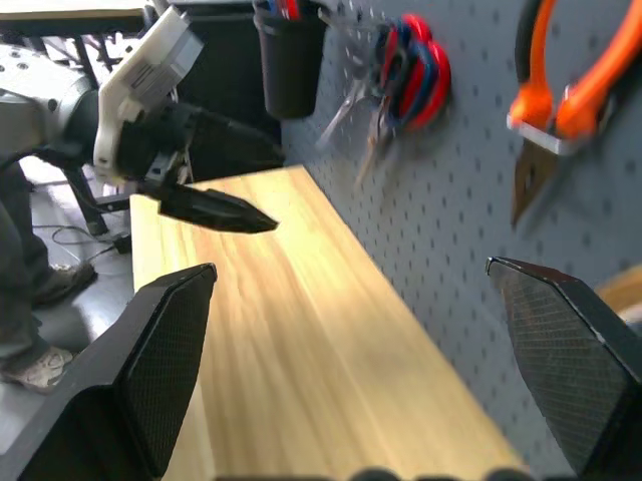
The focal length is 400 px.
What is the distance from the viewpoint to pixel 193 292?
0.089m

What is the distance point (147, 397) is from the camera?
6.7cm

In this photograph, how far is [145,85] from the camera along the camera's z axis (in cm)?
25.0

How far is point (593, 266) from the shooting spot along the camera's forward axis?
227 millimetres

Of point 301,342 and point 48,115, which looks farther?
point 301,342

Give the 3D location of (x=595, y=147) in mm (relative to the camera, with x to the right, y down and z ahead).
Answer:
(148, -49, 209)

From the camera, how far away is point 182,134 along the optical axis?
273mm

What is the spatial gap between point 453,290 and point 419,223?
0.232 ft

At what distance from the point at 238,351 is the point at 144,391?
360mm

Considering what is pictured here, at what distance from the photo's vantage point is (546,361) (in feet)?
0.264

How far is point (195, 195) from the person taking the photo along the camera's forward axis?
0.287m

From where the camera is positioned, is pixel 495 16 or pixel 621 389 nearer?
pixel 621 389

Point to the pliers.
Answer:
[578,114]

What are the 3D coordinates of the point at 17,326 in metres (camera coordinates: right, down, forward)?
(-0.744, 0.214, 0.977)

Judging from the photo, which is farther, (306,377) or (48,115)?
(306,377)

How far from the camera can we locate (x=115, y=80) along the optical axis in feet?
0.788

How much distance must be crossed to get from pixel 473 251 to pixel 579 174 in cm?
11.1
